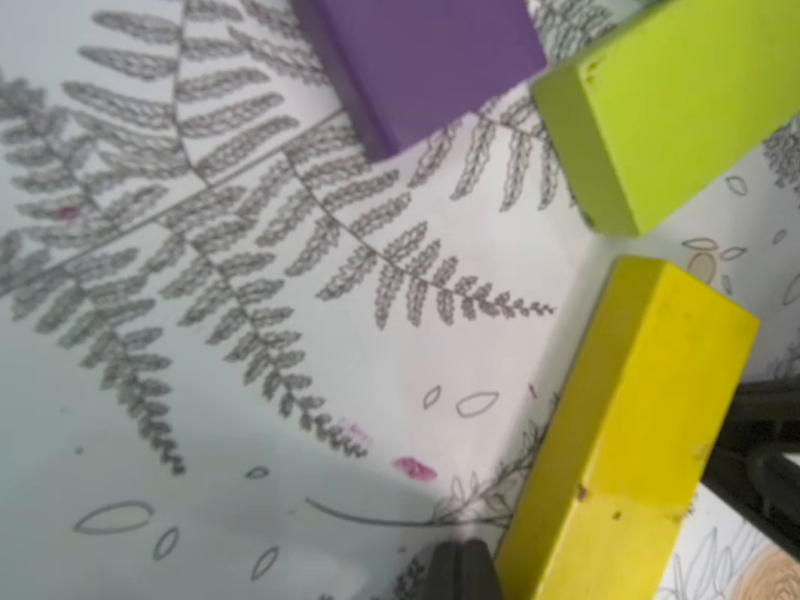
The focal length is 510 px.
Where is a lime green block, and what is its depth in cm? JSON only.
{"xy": [664, 102], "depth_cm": 8.5}
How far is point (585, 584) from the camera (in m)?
0.095
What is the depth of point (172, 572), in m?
0.079
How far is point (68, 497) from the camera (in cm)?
7.3
